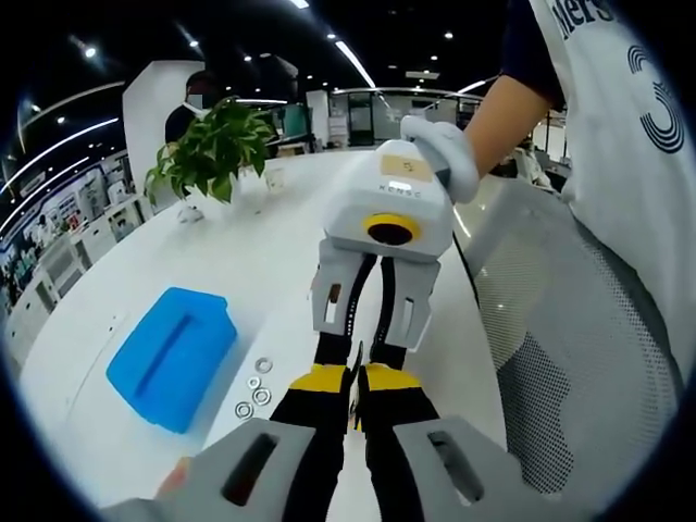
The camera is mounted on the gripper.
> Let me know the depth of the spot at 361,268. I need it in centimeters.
I'd estimate 15.7 centimeters.
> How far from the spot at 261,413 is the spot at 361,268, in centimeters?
16.4 centimeters or so.
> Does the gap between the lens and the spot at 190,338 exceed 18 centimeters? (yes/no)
yes
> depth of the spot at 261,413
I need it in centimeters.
Roughly 16.6 centimeters from the viewpoint.
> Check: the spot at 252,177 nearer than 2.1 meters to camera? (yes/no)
yes
